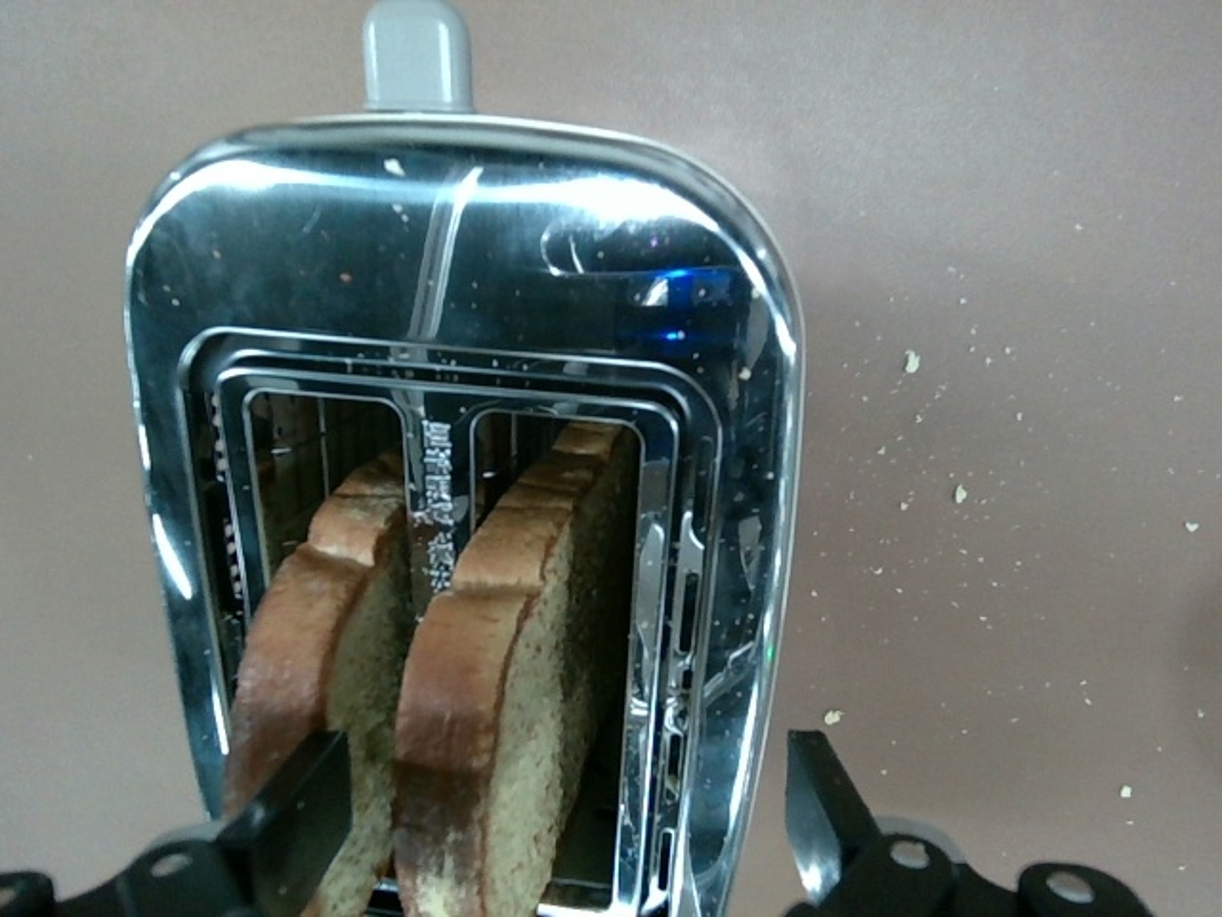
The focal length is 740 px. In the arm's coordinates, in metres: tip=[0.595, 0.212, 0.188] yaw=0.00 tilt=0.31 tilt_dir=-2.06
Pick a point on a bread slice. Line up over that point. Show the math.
Bread slice: at (508, 669)
Going straight down, the gripper lands at: (588, 685)
Error right in the picture ≈ -0.007 m
Error up in the picture ≈ 0.032 m
Picture right, in the arm's axes = (cos(yaw), sin(yaw)) = (cos(0.00), sin(0.00)) = (1.000, 0.000)
Picture up, in the arm's axes = (-sin(yaw), cos(yaw)) = (0.000, 1.000)
Move = error right × picture right + error up × picture up = -0.007 × (1.000, 0.000) + 0.032 × (0.000, 1.000) = (-0.007, 0.032) m
Goal = tip + move = (0.595, 0.212) + (-0.007, 0.032) = (0.588, 0.244) m
Distance to move = √((-0.007)² + 0.032²) = 0.033 m
Lined up to begin with (within 0.02 m)? 0.033 ≥ 0.02, so no
